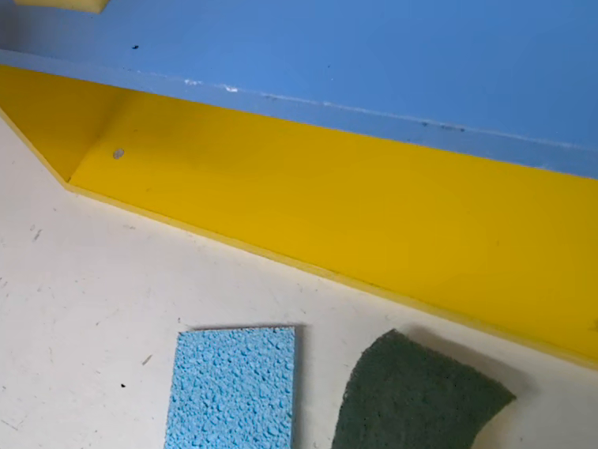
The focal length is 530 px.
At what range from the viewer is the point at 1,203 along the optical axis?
1.451 feet

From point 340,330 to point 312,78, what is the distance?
0.147 metres

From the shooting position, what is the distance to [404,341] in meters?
0.282

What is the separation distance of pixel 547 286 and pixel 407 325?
72 mm

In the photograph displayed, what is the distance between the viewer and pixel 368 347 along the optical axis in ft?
0.932

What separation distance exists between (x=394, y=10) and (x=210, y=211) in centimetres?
18.6

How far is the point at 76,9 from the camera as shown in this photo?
291 millimetres

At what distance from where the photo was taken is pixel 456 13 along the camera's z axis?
0.219 metres

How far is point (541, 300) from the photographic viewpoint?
29.0cm

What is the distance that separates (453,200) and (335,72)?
14.4 centimetres

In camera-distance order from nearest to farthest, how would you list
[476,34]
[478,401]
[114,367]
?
1. [476,34]
2. [478,401]
3. [114,367]

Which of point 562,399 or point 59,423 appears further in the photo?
point 59,423

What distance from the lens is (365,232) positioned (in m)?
0.336

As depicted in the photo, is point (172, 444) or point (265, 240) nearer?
point (172, 444)

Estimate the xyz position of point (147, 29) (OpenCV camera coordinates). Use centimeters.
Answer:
(-7.5, -8.6, 26.6)

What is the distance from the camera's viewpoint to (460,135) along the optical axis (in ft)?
0.635

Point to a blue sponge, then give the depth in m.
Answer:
[227, 448], 0.276 m

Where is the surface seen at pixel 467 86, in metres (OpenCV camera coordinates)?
(0.055, -0.042, 0.200)
